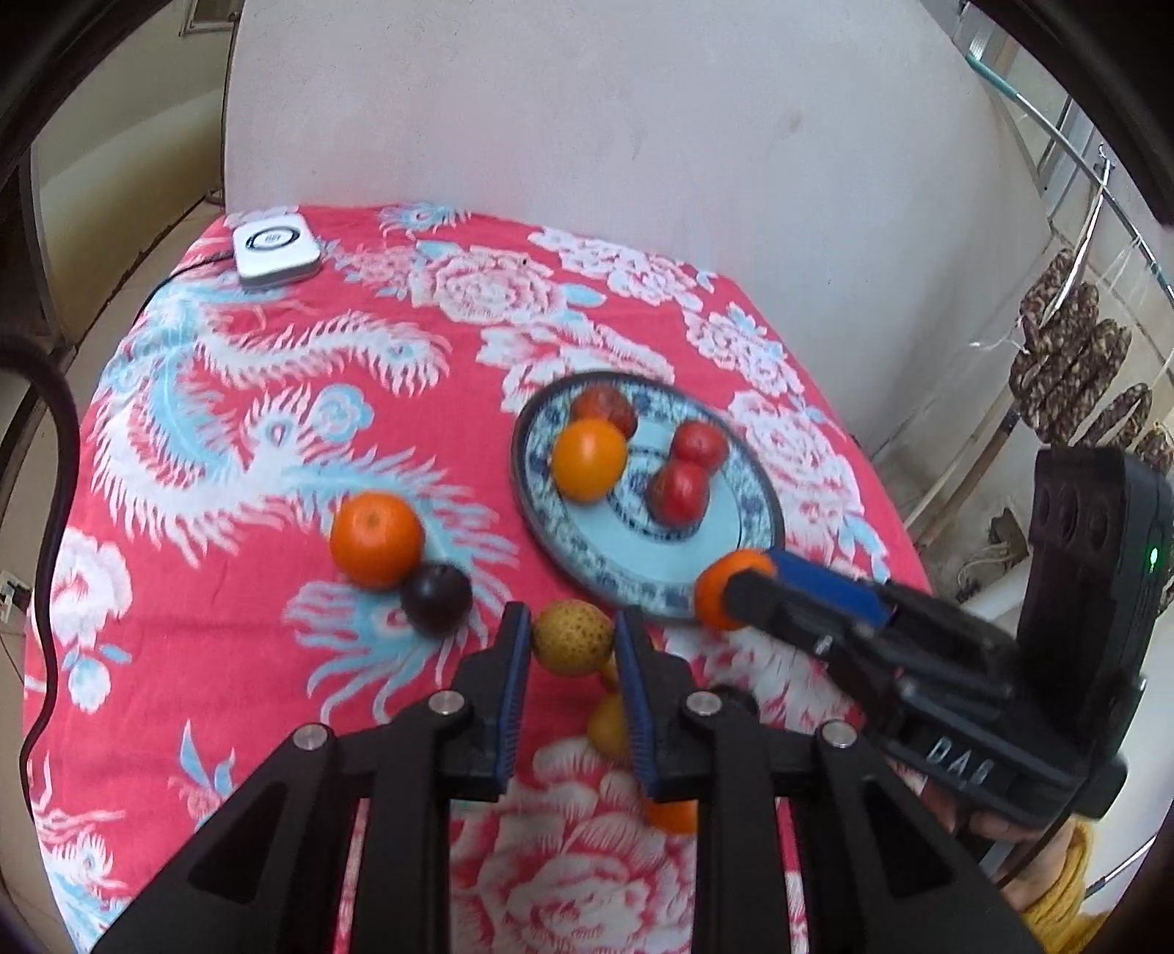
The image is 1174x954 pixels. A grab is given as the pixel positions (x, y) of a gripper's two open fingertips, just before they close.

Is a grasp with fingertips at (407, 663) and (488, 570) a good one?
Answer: Yes

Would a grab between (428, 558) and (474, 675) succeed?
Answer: No

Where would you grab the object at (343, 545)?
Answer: [[362, 628], [444, 522]]

